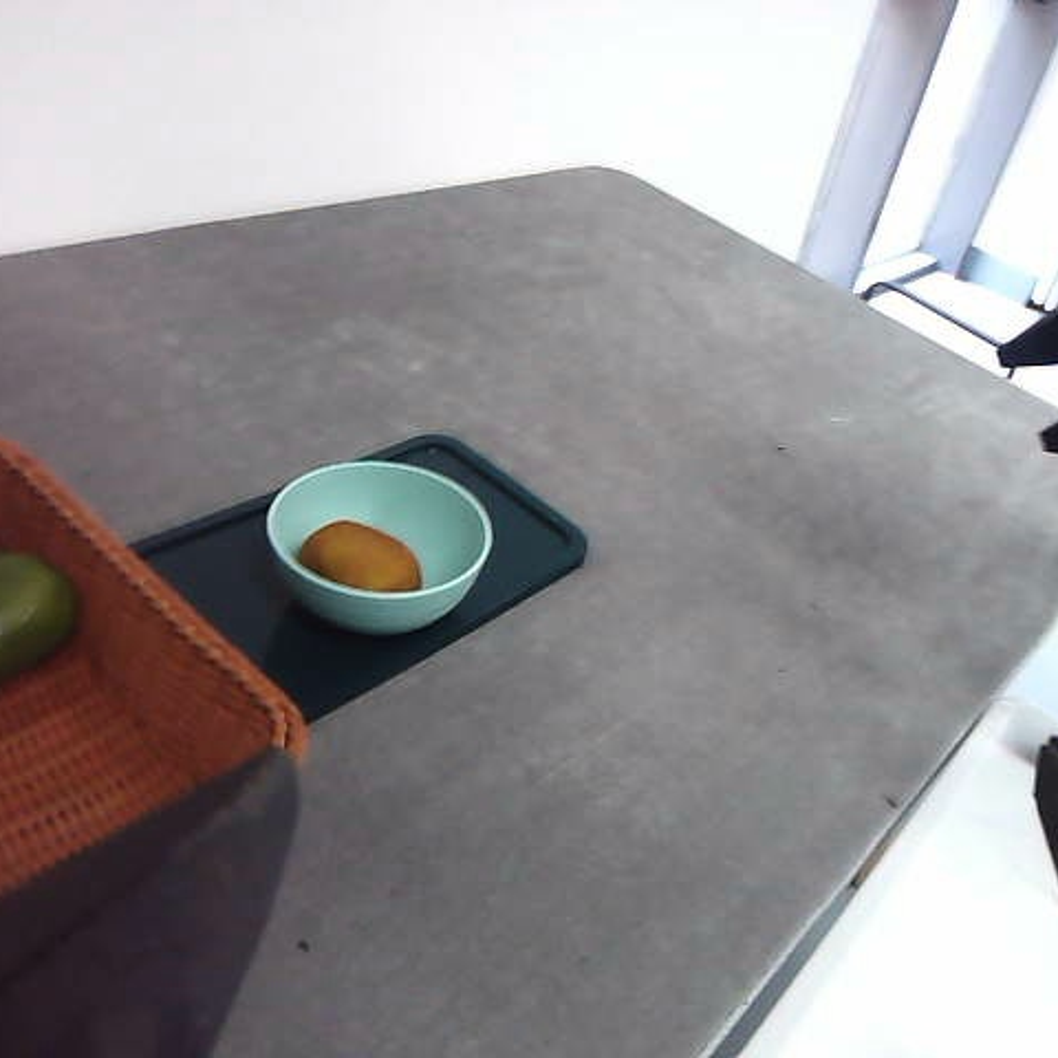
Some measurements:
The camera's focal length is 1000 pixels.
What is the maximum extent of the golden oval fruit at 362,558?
6 centimeters

